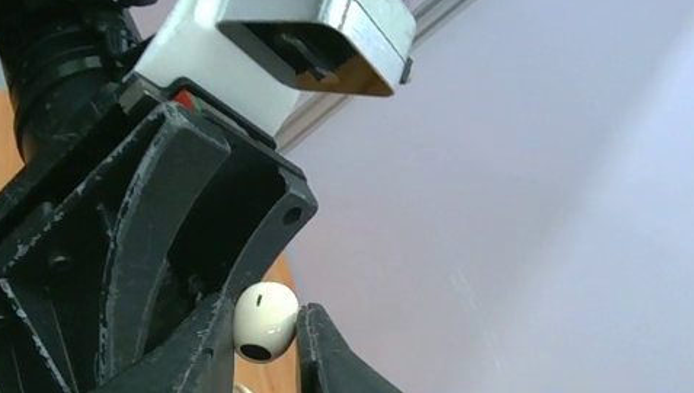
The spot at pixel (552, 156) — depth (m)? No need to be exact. Its depth is about 0.71 m.
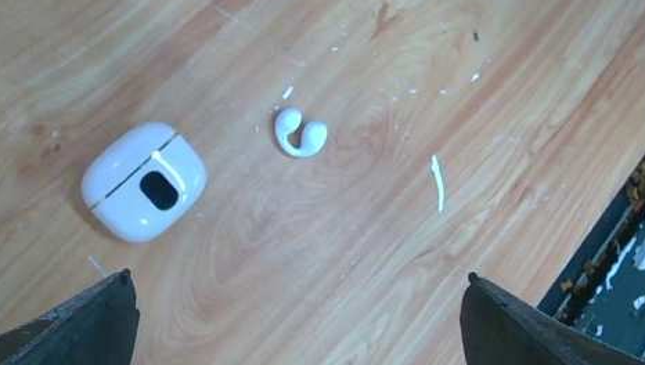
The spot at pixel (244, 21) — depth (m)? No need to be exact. Its depth is about 0.32 m.
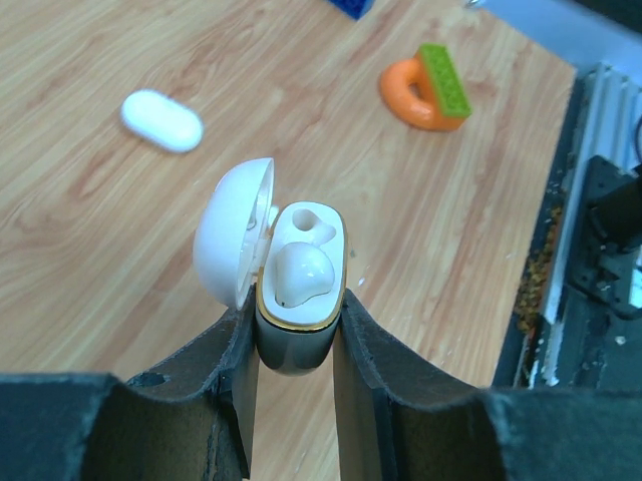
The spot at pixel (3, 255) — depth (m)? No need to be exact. Its depth is about 0.28 m.
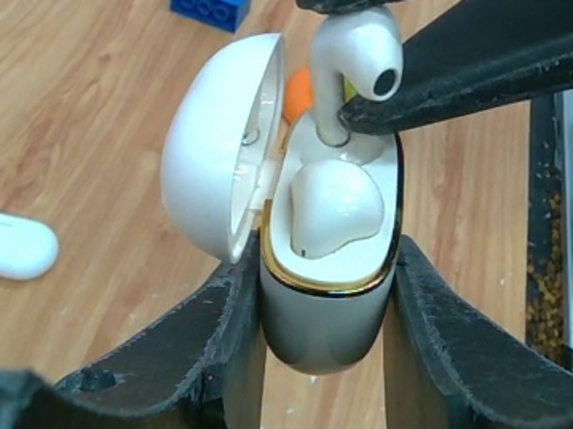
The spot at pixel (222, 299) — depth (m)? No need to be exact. Its depth is about 0.11 m.
